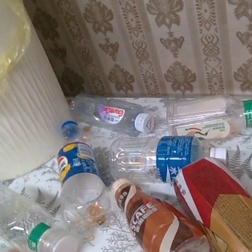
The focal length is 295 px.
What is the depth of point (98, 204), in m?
0.377
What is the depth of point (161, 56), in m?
0.570
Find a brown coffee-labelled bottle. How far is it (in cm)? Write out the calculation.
Position in the image: (159, 230)
Endpoints: (138, 242), (177, 209)
Apparent size = sqrt((177 - 138)^2 + (242 - 209)^2) = 51 px
Real size ≈ 5.4 cm
Depth = focal length * real size / apparent size = 295 * 5.4 / 51 = 31.2 cm
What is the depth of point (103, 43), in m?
0.602
